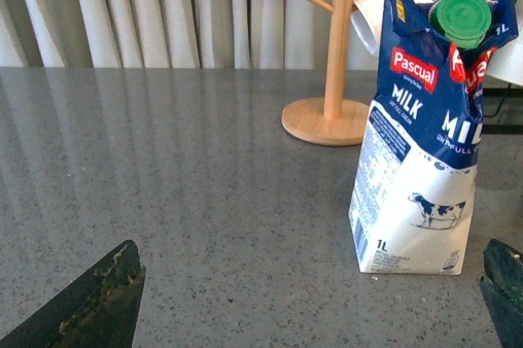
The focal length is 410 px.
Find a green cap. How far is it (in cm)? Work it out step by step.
Location: (460, 16)
Opposite edges: (441, 0), (484, 33)
Apparent size = √((484 − 441)² + (33 − 0)²) = 54 px
Physical size ≈ 3.0 cm
Depth = focal length × physical size / apparent size = 410 × 3.0 / 54 = 22.8 cm
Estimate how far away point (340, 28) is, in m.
0.457
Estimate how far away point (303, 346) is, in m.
0.249
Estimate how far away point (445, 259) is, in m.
0.284
